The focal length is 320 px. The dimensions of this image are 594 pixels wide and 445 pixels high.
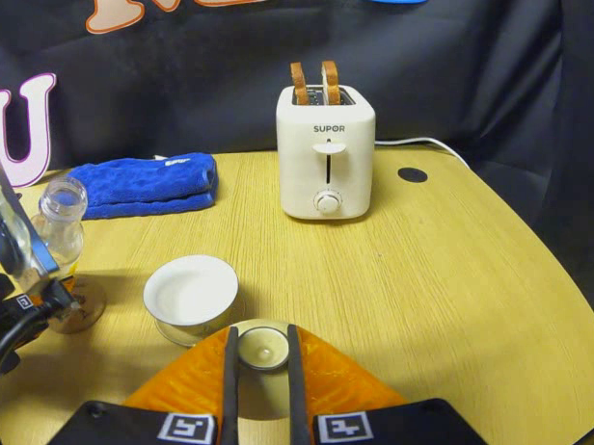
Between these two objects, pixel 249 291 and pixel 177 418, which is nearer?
pixel 177 418

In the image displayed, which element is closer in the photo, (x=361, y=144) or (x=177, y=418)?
(x=177, y=418)

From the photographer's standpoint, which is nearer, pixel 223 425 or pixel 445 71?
pixel 223 425

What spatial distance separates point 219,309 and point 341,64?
52.3 centimetres

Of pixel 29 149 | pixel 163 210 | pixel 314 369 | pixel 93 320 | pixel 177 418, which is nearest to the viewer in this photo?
pixel 177 418

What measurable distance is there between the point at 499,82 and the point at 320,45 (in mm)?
400

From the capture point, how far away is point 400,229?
413mm

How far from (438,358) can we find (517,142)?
64.7cm

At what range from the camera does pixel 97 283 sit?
324 mm

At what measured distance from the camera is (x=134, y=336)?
0.883ft

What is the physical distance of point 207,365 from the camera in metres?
0.107

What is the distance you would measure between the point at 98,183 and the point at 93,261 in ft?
0.683

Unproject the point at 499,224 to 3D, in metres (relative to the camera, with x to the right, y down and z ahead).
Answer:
(0.318, 0.011, 0.410)

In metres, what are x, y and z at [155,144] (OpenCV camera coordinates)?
(-0.316, -0.196, 0.622)

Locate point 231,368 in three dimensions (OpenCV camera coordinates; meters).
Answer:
(-0.024, 0.065, 0.106)

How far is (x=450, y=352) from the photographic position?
0.818 feet

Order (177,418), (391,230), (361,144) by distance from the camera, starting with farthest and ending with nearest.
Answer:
(391,230)
(361,144)
(177,418)

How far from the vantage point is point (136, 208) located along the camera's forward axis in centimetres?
45.4

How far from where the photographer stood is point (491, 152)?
0.621 meters

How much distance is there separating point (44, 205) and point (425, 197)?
510 millimetres

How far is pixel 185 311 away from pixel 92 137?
60.2cm

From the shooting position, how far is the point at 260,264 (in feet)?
1.199

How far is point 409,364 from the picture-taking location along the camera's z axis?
0.244 meters
